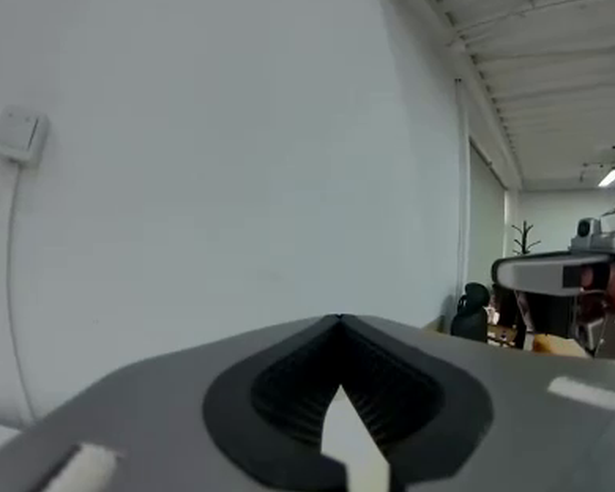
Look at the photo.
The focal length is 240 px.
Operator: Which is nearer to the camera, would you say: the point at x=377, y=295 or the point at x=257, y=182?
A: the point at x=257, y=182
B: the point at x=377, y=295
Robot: A
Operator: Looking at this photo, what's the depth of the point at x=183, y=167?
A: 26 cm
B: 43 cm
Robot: B
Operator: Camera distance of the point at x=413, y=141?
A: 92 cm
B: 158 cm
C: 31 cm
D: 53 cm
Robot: A
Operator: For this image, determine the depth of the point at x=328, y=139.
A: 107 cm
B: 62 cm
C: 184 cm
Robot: B
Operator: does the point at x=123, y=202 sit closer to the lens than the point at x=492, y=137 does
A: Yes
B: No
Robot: A
